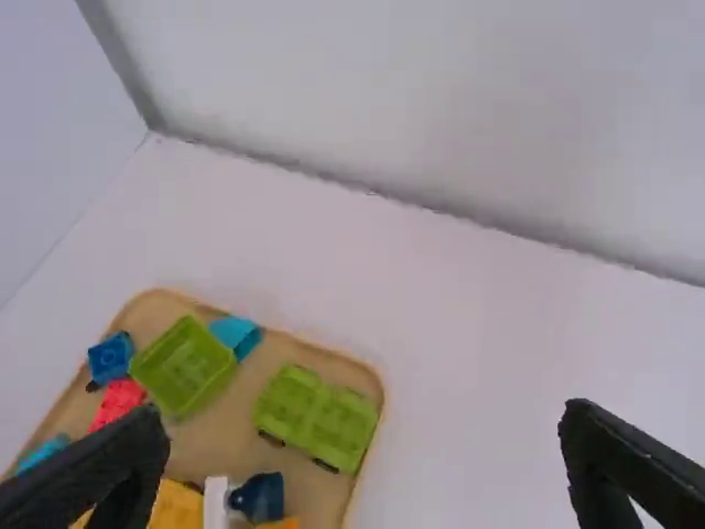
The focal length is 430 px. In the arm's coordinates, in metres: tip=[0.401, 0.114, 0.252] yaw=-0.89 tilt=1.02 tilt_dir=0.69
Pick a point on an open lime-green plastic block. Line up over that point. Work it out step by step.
Open lime-green plastic block: pixel (183, 367)
Where the gripper would land: (370, 508)
Gap right in the image ≈ -0.157 m
Gap up in the image ≈ 0.103 m
Image right, in the arm's axes = (cos(yaw), sin(yaw)) = (cos(-0.89), sin(-0.89)) = (0.629, -0.777)
Image up, in the arm's axes = (-sin(yaw), cos(yaw)) = (0.777, 0.629)
Move = gap right * image right + gap up * image up = -0.157 * (0.629, -0.777) + 0.103 * (0.777, 0.629) = (-0.019, 0.187) m
Goal = tip + move = (0.401, 0.114) + (-0.019, 0.187) = (0.382, 0.301) m
Length of the move = sqrt((-0.019)^2 + 0.187^2) = 0.188 m
Lined up already (within 0.02 m)? 0.188 >= 0.02, so no
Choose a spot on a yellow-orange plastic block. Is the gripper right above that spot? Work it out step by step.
Yellow-orange plastic block: pixel (176, 506)
Where the gripper would land: (370, 508)
Gap right in the image ≈ -0.141 m
Gap up in the image ≈ -0.001 m
Image right, in the arm's axes = (cos(yaw), sin(yaw)) = (cos(-0.89), sin(-0.89)) = (0.629, -0.777)
Image up, in the arm's axes = (-sin(yaw), cos(yaw)) = (0.777, 0.629)
Move = gap right * image right + gap up * image up = -0.141 * (0.629, -0.777) + (-0.001) * (0.777, 0.629) = (-0.089, 0.109) m
Goal = tip + move = (0.401, 0.114) + (-0.089, 0.109) = (0.312, 0.223) m
Length of the move = sqrt((-0.089)^2 + 0.109^2) = 0.141 m
Lined up (within 0.02 m)? 0.141 >= 0.02, so no
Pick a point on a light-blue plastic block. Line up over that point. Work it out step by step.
Light-blue plastic block: pixel (238, 334)
Where the gripper would land: (370, 508)
Gap right in the image ≈ -0.113 m
Gap up in the image ≈ 0.132 m
Image right, in the arm's axes = (cos(yaw), sin(yaw)) = (cos(-0.89), sin(-0.89)) = (0.629, -0.777)
Image up, in the arm's axes = (-sin(yaw), cos(yaw)) = (0.777, 0.629)
Move = gap right * image right + gap up * image up = -0.113 * (0.629, -0.777) + 0.132 * (0.777, 0.629) = (0.031, 0.171) m
Goal = tip + move = (0.401, 0.114) + (0.031, 0.171) = (0.432, 0.285) m
Length of the move = sqrt(0.031^2 + 0.171^2) = 0.174 m
Lined up already (within 0.02 m)? 0.174 >= 0.02, so no
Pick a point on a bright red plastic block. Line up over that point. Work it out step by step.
Bright red plastic block: pixel (117, 402)
Where the gripper would land: (370, 508)
Gap right in the image ≈ -0.216 m
Gap up in the image ≈ 0.078 m
Image right, in the arm's axes = (cos(yaw), sin(yaw)) = (cos(-0.89), sin(-0.89)) = (0.629, -0.777)
Image up, in the arm's axes = (-sin(yaw), cos(yaw)) = (0.777, 0.629)
Move = gap right * image right + gap up * image up = -0.216 * (0.629, -0.777) + 0.078 * (0.777, 0.629) = (-0.075, 0.217) m
Goal = tip + move = (0.401, 0.114) + (-0.075, 0.217) = (0.326, 0.331) m
Length of the move = sqrt((-0.075)^2 + 0.217^2) = 0.230 m
Lined up already (within 0.02 m)? 0.230 >= 0.02, so no
